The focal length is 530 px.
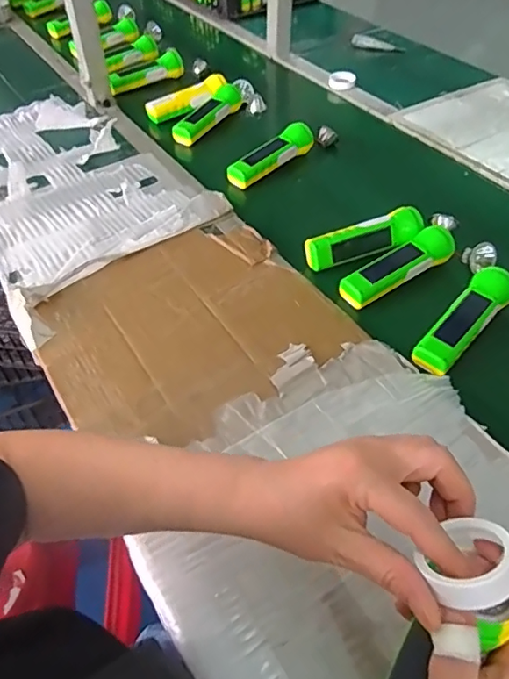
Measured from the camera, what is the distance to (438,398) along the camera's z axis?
0.555 meters

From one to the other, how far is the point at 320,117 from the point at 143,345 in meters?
0.647

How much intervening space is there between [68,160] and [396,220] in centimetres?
54.1

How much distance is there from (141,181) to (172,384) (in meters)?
0.396

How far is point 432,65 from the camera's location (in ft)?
3.515

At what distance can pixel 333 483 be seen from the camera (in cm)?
29.9

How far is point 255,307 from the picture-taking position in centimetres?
65.9

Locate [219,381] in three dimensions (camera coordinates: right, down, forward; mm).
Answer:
(-38, 46, 586)

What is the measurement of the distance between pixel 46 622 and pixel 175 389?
315mm

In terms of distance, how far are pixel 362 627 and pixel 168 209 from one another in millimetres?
581

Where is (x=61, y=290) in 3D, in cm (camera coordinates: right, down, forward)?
(-24.4, -6.2, 67.1)

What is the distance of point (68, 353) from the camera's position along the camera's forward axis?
0.605 m

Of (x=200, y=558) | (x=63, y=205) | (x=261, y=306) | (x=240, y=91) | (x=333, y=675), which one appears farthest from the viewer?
(x=240, y=91)

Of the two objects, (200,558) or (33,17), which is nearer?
(200,558)

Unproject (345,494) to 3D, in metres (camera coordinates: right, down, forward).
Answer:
(0.051, 0.086, 0.296)

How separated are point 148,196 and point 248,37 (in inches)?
24.97

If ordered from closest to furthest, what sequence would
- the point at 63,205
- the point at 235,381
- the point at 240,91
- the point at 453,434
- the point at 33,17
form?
the point at 453,434 → the point at 235,381 → the point at 63,205 → the point at 240,91 → the point at 33,17

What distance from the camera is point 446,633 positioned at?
27.1cm

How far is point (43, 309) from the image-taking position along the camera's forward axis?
65.0 cm

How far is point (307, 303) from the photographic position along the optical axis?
650 mm

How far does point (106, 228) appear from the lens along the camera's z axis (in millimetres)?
760

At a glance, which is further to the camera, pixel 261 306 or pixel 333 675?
pixel 261 306

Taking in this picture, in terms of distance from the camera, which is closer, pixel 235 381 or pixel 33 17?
pixel 235 381
